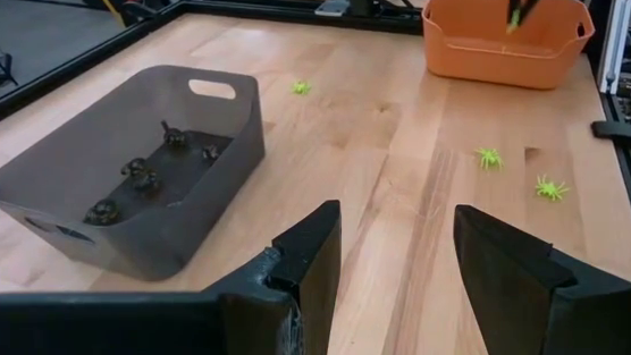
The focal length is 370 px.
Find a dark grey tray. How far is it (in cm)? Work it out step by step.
Location: (53, 182)
Edges: (65, 252), (196, 70)
Size in the image = √((196 − 65)² + (252 − 70)²) = 224 px
Physical size ≈ 20.3 cm
Distance = focal length × physical size / size in the image = 370 × 20.3 / 224 = 33.5 cm
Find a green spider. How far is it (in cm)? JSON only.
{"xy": [550, 191], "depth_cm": 34.7}
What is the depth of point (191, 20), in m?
0.697
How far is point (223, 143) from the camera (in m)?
0.410
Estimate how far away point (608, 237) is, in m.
0.309
